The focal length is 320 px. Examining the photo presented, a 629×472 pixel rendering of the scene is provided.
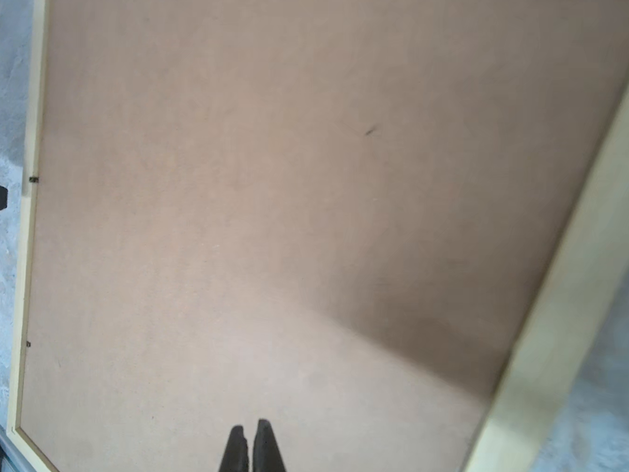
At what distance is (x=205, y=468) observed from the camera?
6.78 inches

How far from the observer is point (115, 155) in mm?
193

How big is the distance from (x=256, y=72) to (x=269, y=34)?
1.6 centimetres

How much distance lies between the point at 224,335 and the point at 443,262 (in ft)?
0.369

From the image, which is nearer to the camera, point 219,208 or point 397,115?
point 397,115

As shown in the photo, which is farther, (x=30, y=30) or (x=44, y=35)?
(x=30, y=30)

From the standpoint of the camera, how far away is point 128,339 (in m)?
0.194

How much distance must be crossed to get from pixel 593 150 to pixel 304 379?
13.2 cm

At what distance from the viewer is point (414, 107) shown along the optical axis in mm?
137

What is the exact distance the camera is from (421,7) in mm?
136

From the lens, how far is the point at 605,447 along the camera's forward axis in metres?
0.122

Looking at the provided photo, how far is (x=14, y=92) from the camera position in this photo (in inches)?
9.57

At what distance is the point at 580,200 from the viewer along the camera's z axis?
4.82 inches

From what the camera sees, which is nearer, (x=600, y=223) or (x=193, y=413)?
(x=600, y=223)

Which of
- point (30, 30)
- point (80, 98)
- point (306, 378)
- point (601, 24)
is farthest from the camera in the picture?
point (30, 30)

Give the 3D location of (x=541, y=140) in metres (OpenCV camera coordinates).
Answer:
(0.073, -0.029, 0.125)

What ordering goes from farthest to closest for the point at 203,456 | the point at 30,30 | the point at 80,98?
1. the point at 30,30
2. the point at 80,98
3. the point at 203,456

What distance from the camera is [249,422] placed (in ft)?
0.537

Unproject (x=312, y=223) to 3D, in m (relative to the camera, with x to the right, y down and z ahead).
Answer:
(-0.003, -0.005, 0.151)

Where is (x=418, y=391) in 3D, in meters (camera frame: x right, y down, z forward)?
(0.042, 0.061, 0.138)

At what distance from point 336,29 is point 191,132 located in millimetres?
87

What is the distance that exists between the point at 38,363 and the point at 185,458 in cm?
17.6

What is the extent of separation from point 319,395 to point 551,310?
0.095m
